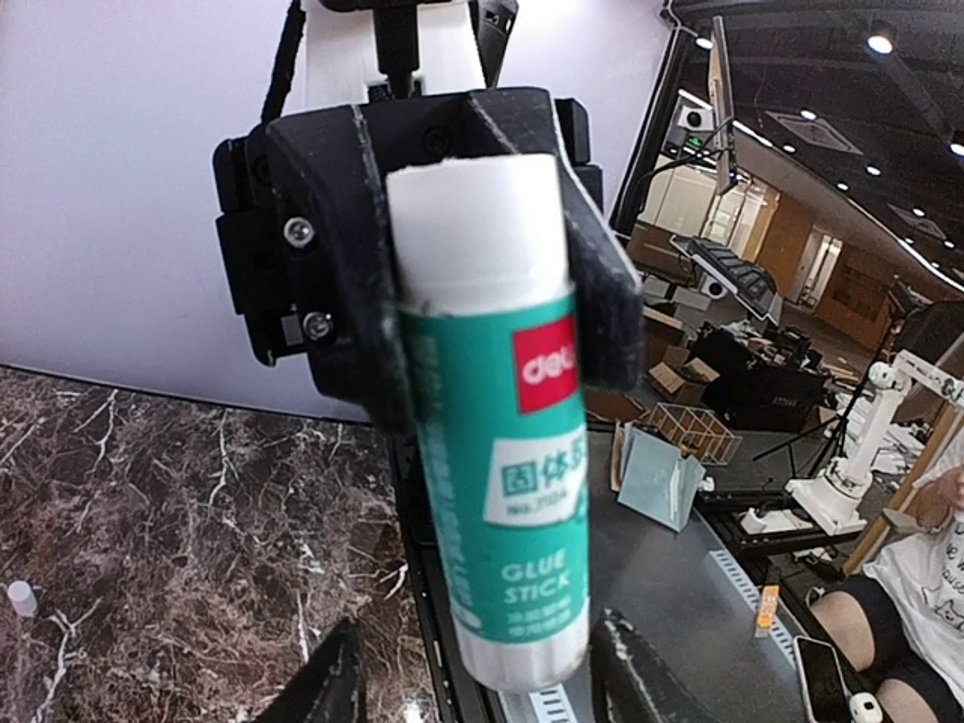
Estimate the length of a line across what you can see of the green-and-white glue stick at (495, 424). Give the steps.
Actual size ≈ 2.1 cm
Edge pixels: (417, 434), (583, 414)
Size in pixels = √((583 - 417)² + (434 - 414)²) = 167 px
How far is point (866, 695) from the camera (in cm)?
42.7
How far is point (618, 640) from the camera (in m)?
0.07
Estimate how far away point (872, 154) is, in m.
3.42
